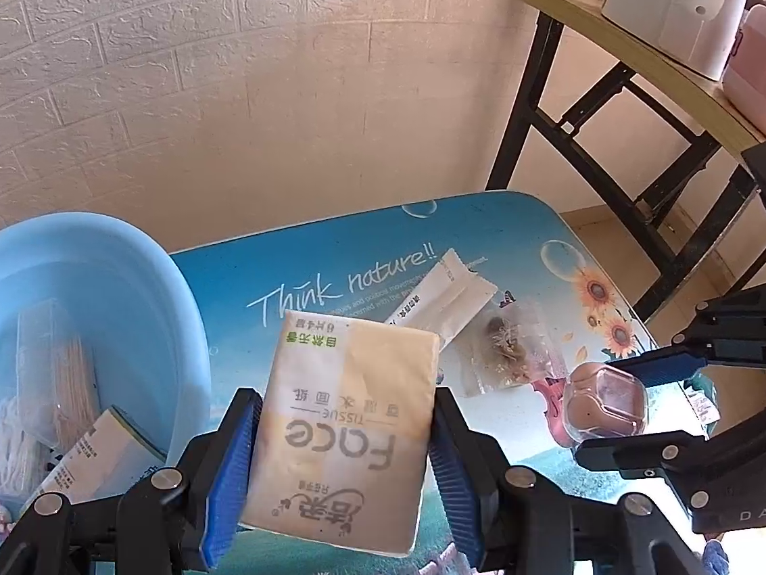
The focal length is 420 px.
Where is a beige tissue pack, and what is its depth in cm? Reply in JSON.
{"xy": [348, 432], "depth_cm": 10.2}
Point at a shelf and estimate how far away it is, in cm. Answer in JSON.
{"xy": [615, 30], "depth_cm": 25.4}
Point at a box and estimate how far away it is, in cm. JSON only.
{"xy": [94, 463], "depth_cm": 17.2}
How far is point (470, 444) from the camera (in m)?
0.089
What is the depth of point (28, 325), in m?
0.206
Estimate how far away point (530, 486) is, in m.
0.072
